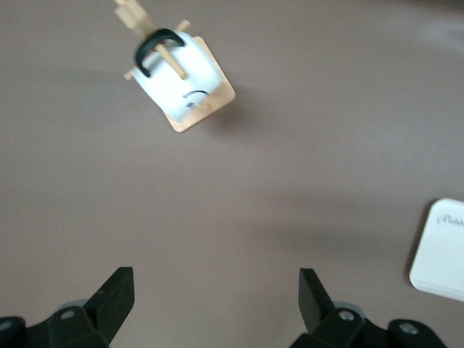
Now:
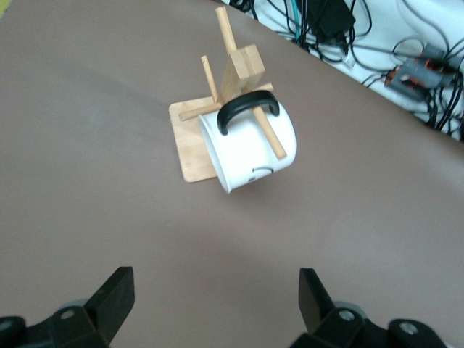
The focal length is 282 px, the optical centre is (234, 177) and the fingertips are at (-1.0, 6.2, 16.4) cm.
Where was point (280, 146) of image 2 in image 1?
[181, 70]
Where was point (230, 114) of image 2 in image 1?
[140, 59]
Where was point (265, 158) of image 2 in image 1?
[189, 84]
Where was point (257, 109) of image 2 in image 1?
[158, 47]
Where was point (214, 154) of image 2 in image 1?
[153, 96]
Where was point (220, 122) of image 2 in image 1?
[140, 68]
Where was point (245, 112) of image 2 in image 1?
[156, 53]
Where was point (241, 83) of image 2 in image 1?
[138, 31]
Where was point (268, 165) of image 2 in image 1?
[195, 88]
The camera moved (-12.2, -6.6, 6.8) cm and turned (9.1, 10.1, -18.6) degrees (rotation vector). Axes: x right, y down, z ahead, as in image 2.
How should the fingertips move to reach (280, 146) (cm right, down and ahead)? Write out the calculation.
In image 1: (181, 70)
Lens distortion: small
With the camera's turn undone = (181, 70) rotated by (-9.1, -10.1, 18.6) degrees = (162, 96)
Disparity in x = 162 - 280 = -118 px
Pixels from centre = 162 - 234 = -72 px
Depth = (focal length * move right - pixels from centre * move ahead) / disparity = (282 * (-12.2) - (-72) * 6.8) / (-118) = (-3440.4 - (-489.6)) / (-118) = -2950.8 / (-118) = 25.0 cm
Right of the camera = (x - centre x) * depth / focal length = (280 - 234) * 25.0 / 282 = 4.1 cm
Down from the camera = (y - centre y) * depth / focal length = (146 - 177) * 25.0 / 282 = -2.7 cm
From the fingertips = (right, down, depth) - fingertips = (4.1, -2.7, 25.0) - (-1.0, 6.2, 16.4) = (5.1, -8.9, 8.6) cm
Is that point where the fingertips would close? no
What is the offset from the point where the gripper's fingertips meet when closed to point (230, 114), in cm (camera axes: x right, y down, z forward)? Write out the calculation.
In image 1: (140, 59)
Lens distortion: small
With the camera's turn undone = (140, 59) rotated by (-9.1, -10.1, 18.6) degrees = (126, 71)
Disparity in x = 126 - 230 = -104 px
Pixels from centre = 126 - 234 = -108 px
Depth = (focal length * move right - pixels from centre * move ahead) / disparity = (282 * (-12.2) - (-108) * 6.8) / (-104) = (-3440.4 - (-734.4)) / (-104) = -2706 / (-104) = 26.0 cm
Right of the camera = (x - centre x) * depth / focal length = (230 - 234) * 26.0 / 282 = -0.4 cm
Down from the camera = (y - centre y) * depth / focal length = (114 - 177) * 26.0 / 282 = -5.8 cm
From the fingertips = (right, down, depth) - fingertips = (-0.4, -5.8, 26.0) - (-1.0, 6.2, 16.4) = (0.6, -12.0, 9.6) cm
Is that point where the fingertips would close? no
